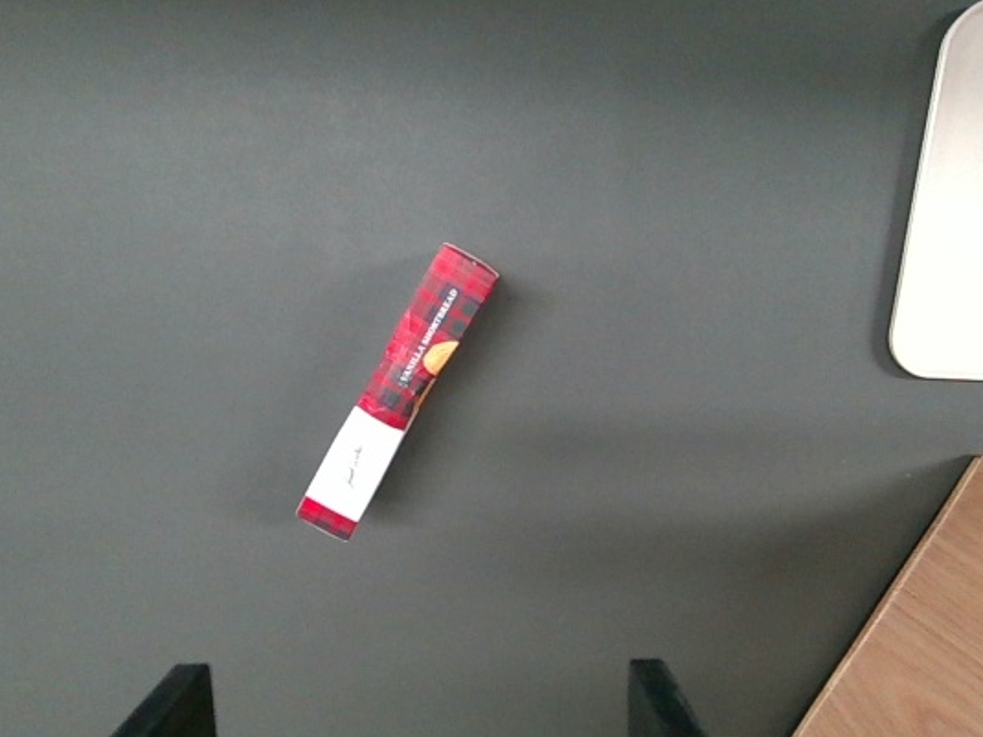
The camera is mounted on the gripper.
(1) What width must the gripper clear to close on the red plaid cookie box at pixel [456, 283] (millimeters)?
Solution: 37 millimetres
